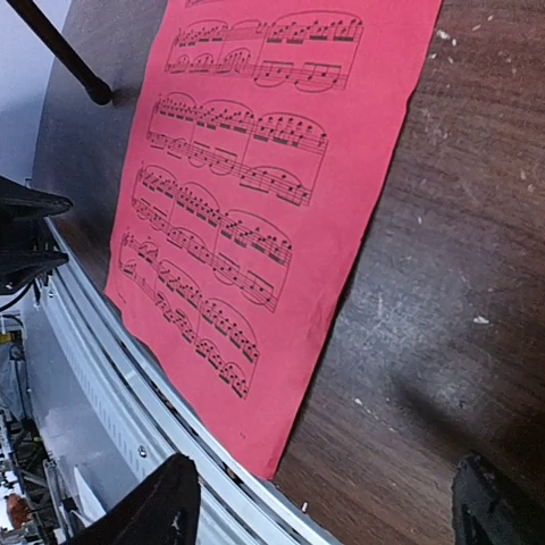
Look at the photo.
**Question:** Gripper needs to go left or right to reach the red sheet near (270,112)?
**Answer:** Left.

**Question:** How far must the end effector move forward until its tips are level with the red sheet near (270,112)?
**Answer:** 0.106m.

